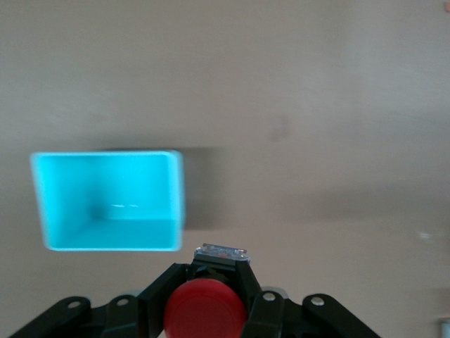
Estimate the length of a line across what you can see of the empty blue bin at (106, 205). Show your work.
Actual span ≈ 12.3 cm
Edges: (107, 152), (107, 250)
Span in the image = 250 − 152 = 98 px
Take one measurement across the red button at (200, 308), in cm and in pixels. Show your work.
Actual span ≈ 3.5 cm
Edges: (165, 308), (244, 308)
Span in the image = 244 − 165 = 79 px
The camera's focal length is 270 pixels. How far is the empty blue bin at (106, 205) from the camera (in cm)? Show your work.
Depth = focal length × actual span / span in the image = 270 × 12.3 / 98 = 33.9 cm
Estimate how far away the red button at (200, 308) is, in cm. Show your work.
Depth = focal length × actual span / span in the image = 270 × 3.5 / 79 = 12.0 cm
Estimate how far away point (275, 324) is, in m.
0.093
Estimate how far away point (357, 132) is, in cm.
33.7
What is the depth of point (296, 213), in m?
0.360
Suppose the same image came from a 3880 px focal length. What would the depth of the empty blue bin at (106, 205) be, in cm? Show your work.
Depth = focal length × actual span / span in the image = 3880 × 12.3 / 98 = 487.0 cm
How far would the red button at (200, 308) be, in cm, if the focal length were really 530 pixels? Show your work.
Depth = focal length × actual span / span in the image = 530 × 3.5 / 79 = 23.5 cm
